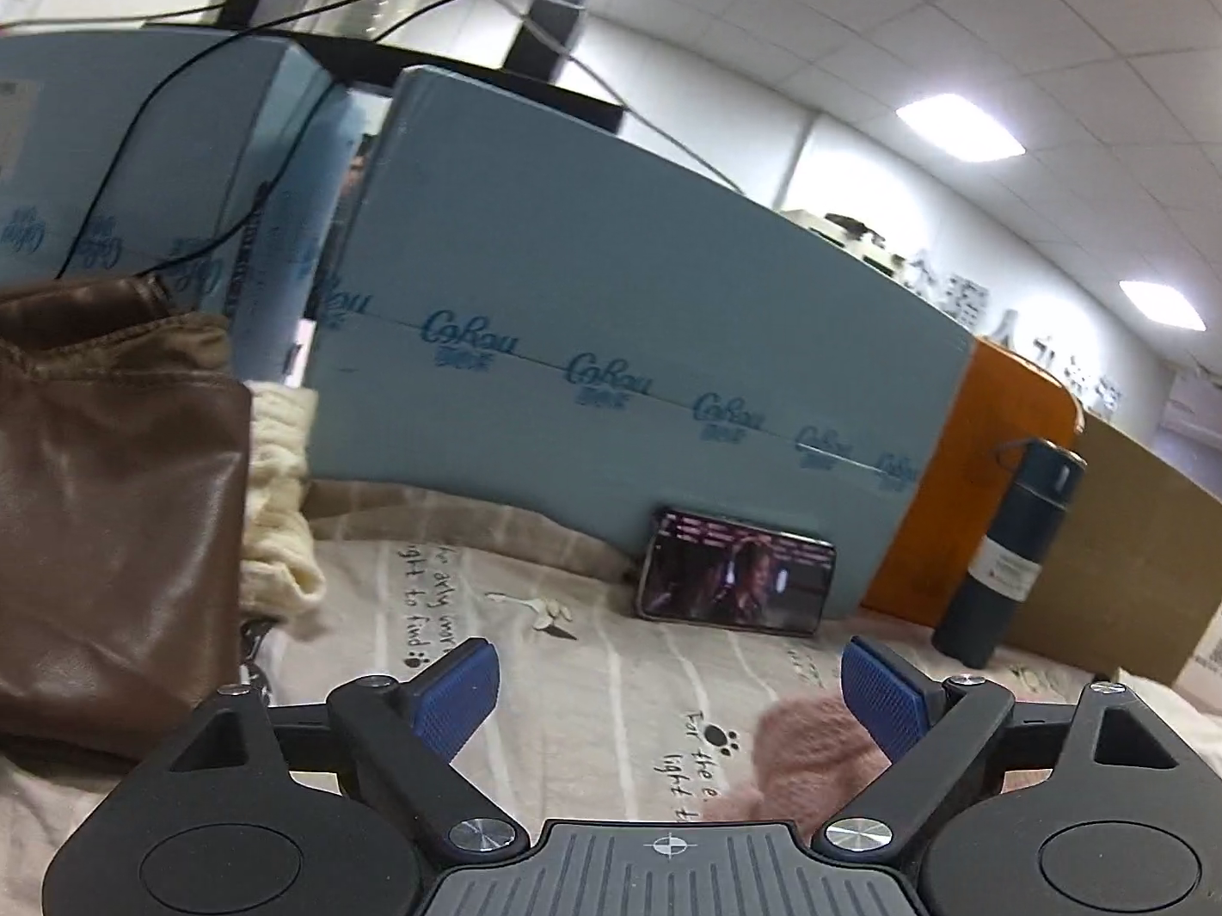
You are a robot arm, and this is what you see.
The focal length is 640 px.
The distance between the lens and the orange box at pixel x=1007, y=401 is 53.4 cm.
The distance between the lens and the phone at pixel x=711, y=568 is 43.6 cm.
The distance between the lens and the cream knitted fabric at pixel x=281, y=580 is 23.6 cm.
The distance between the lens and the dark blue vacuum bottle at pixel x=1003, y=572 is 53.2 cm.
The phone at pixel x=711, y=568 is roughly 7.3 cm across.
